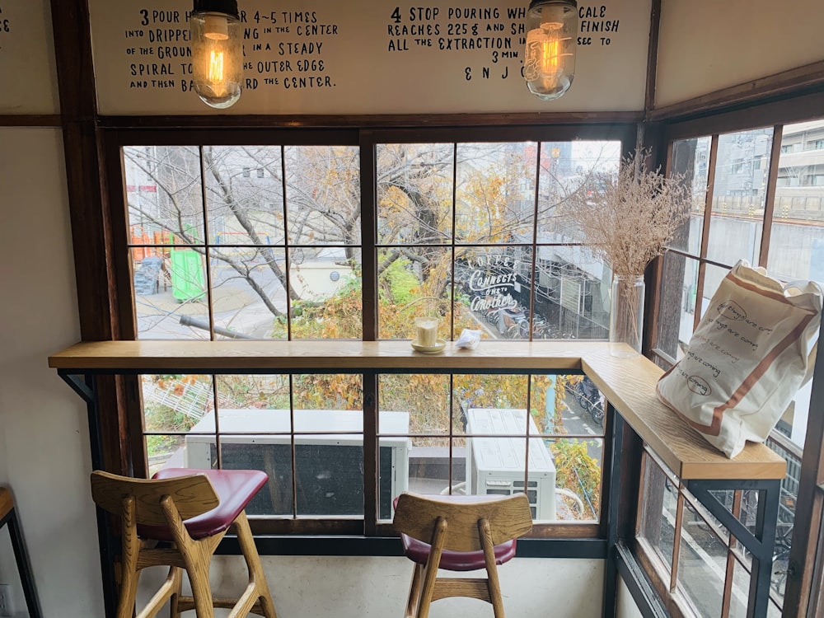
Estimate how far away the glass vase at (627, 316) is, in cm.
210.7
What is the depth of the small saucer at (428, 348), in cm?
224.8
